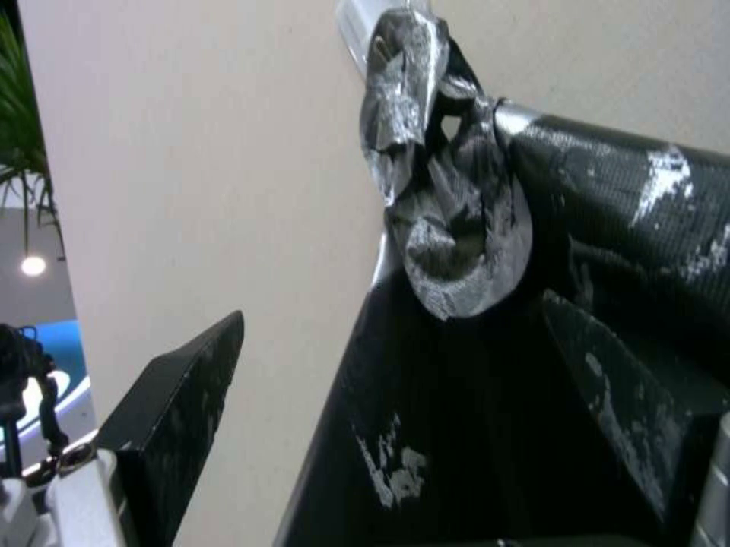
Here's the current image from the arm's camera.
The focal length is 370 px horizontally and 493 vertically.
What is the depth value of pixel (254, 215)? Approx. 24.7 centimetres
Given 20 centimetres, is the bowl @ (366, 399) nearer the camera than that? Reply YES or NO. Bowl not found
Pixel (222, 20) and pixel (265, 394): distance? Approx. 19.8 centimetres
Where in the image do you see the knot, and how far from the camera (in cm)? (442, 190), 12.1 centimetres
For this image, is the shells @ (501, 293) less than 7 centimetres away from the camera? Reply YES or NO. Not visible
